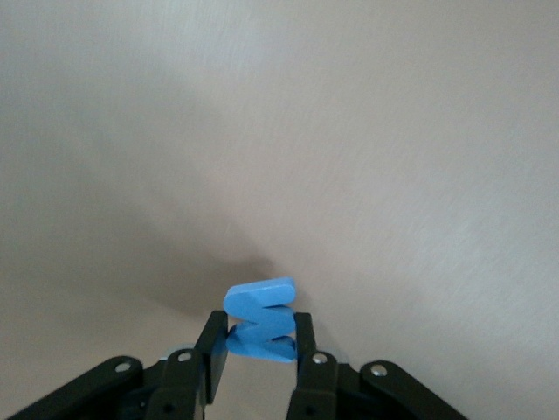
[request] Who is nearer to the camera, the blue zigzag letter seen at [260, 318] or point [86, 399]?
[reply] point [86, 399]
